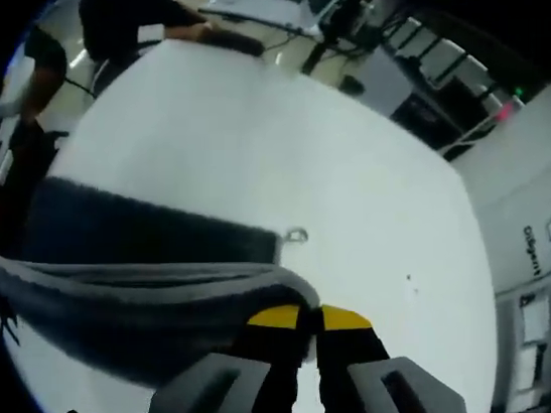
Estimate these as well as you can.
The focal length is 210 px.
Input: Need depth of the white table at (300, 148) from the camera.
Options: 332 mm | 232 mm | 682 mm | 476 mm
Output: 332 mm
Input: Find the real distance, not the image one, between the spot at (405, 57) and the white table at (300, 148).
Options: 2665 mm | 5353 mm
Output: 2665 mm
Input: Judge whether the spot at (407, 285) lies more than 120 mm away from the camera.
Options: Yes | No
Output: Yes
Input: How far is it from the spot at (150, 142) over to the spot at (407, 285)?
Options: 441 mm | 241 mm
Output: 441 mm
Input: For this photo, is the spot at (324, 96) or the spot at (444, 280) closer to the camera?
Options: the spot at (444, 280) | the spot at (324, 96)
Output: the spot at (444, 280)
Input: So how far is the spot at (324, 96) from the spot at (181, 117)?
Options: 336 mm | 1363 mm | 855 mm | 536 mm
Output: 336 mm
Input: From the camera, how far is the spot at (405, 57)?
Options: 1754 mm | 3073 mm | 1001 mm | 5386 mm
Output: 1754 mm
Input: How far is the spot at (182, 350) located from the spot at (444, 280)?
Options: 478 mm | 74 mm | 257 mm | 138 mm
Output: 478 mm
